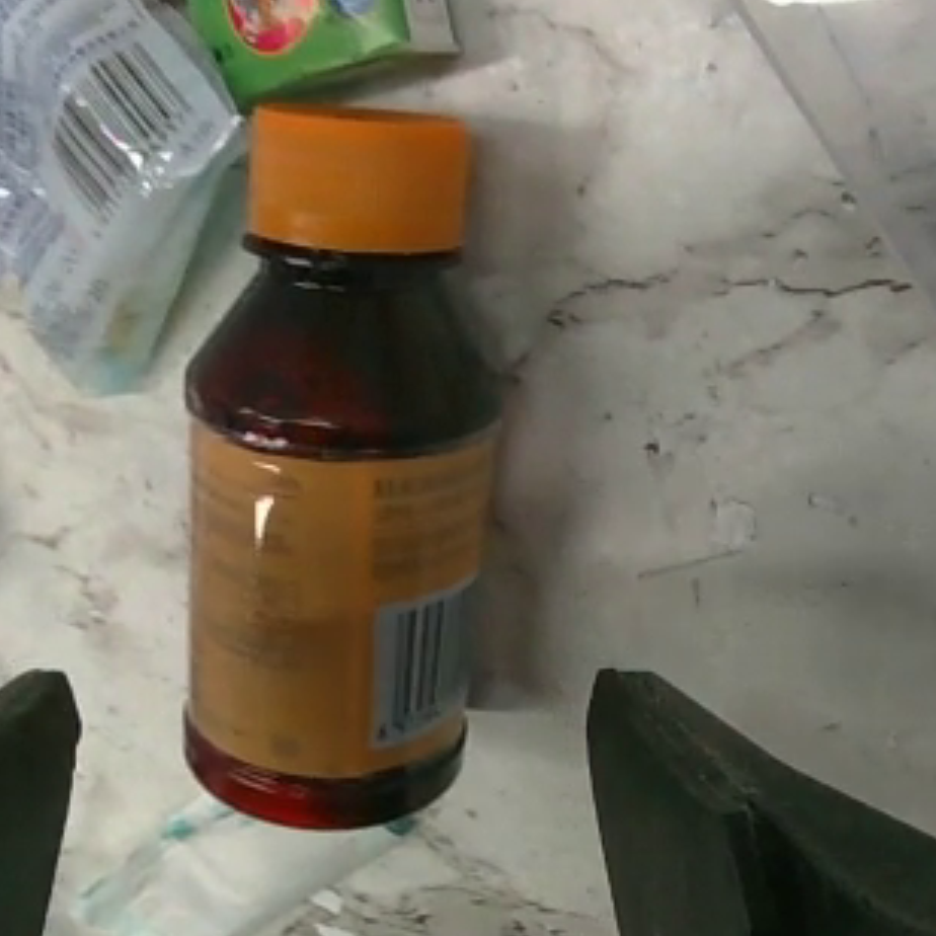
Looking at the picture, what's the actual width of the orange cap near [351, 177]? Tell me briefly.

To grasp the orange cap near [351, 177], the gripper must open about 0.017 m.

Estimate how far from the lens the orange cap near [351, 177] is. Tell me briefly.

The orange cap near [351, 177] has a depth from the camera of 0.147 m.

